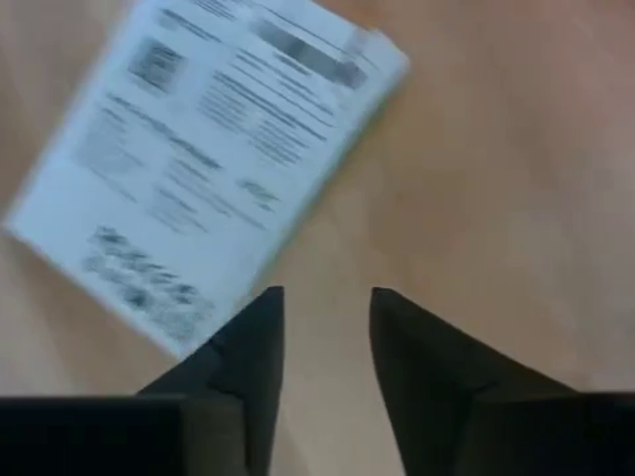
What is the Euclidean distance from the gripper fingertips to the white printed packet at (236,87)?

About 0.074 m from the white printed packet at (236,87).

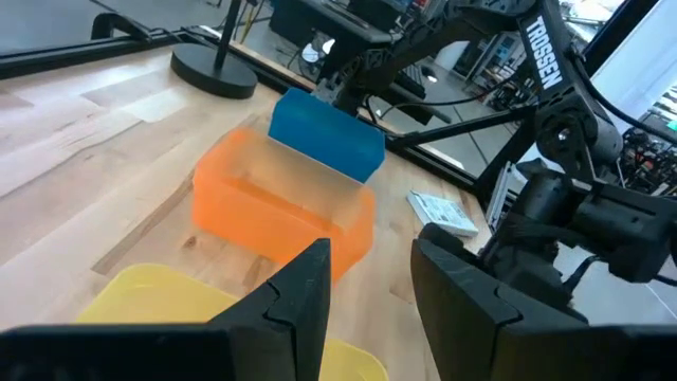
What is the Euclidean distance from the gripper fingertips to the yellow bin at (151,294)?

About 0.204 m from the yellow bin at (151,294).

